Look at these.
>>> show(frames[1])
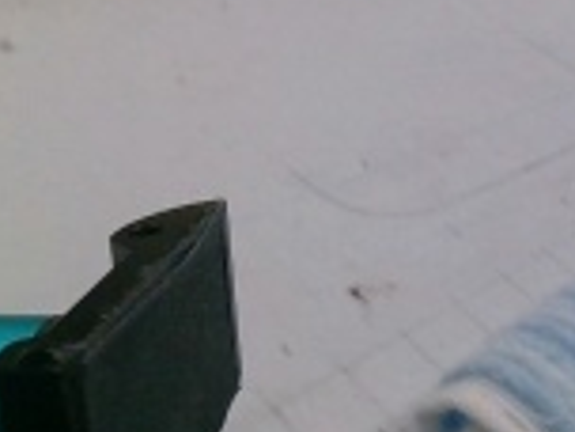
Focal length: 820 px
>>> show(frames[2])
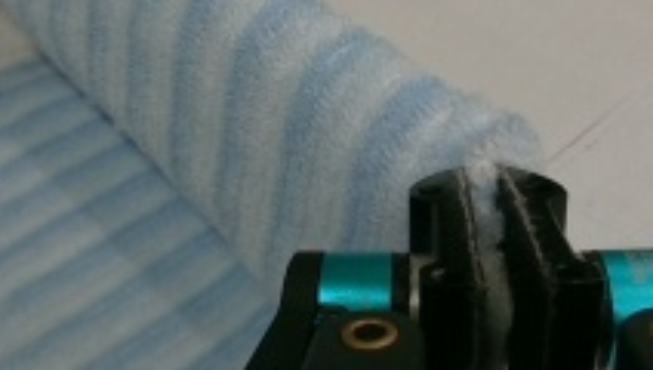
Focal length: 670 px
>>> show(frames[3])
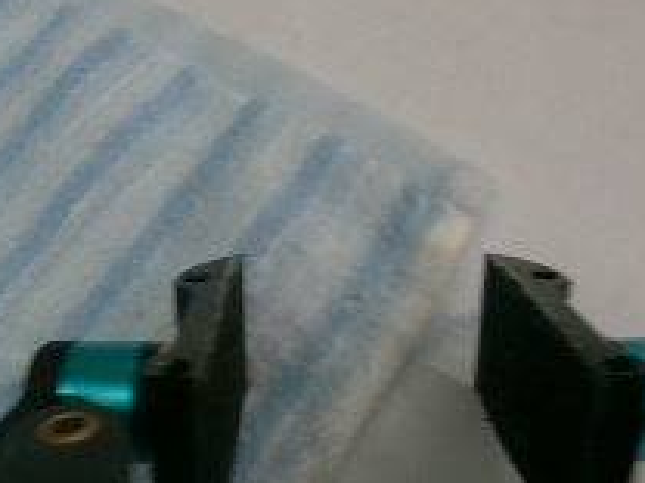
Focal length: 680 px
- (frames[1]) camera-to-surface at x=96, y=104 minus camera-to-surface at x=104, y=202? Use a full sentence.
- Relative to the camera, the surface at x=96, y=104 is deeper than the surface at x=104, y=202 by 1.5 in.
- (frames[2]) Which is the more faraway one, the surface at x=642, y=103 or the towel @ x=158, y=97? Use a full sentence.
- Of the pair the surface at x=642, y=103 and the towel @ x=158, y=97, the one farther out is the surface at x=642, y=103.
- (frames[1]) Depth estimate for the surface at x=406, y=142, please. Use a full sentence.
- From where the picture was taken, the surface at x=406, y=142 is about 10.8 in away.
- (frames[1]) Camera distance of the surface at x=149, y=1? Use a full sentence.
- The surface at x=149, y=1 lies at roughly 13.1 in from the camera.
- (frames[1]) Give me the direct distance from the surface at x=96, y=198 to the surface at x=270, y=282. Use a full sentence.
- The distance from the surface at x=96, y=198 to the surface at x=270, y=282 is 2.2 in.
